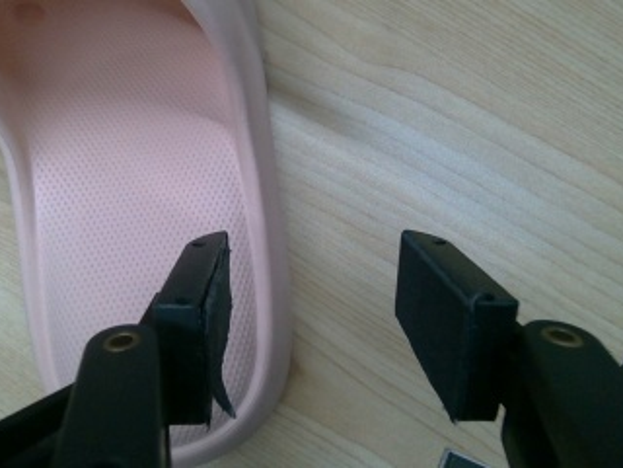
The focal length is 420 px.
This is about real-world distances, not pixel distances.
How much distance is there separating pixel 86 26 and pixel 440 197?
0.155m

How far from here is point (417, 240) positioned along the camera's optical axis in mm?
96

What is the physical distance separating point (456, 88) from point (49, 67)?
16.0 cm

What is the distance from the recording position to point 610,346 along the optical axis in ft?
0.553

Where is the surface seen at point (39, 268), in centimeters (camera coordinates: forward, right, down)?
(13.2, -8.9, 1.1)

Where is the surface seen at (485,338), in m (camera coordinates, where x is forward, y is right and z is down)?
(0.074, 0.029, 0.018)

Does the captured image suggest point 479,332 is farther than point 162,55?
No

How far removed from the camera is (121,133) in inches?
5.60

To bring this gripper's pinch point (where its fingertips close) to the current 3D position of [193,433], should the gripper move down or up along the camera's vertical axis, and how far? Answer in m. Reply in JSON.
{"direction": "down", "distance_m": 0.055}

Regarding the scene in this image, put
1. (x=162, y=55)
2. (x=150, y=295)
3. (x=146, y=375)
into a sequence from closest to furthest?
(x=146, y=375) → (x=150, y=295) → (x=162, y=55)

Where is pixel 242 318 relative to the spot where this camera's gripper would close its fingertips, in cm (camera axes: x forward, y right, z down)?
(2.0, -2.2, 2.0)

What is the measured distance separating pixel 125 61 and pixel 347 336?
5.19 inches

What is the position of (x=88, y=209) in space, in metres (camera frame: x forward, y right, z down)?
(0.134, -0.074, -0.008)

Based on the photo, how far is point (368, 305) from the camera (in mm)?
165

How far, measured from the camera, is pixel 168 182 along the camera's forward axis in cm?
13.8

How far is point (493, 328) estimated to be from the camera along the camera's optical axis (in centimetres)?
7.3

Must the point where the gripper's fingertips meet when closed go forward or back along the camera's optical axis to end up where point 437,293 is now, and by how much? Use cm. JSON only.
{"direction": "back", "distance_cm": 2.9}

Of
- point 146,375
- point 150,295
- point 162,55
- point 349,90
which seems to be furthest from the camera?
point 349,90

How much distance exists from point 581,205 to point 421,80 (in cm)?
8.1

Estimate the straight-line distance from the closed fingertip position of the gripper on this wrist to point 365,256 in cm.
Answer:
5.8

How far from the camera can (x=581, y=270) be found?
173 millimetres

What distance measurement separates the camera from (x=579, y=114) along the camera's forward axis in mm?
183

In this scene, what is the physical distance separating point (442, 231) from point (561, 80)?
0.274ft

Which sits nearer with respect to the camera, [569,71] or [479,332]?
[479,332]

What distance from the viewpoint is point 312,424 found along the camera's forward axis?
156mm

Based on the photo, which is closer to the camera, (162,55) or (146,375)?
(146,375)

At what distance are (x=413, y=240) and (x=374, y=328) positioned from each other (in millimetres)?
76
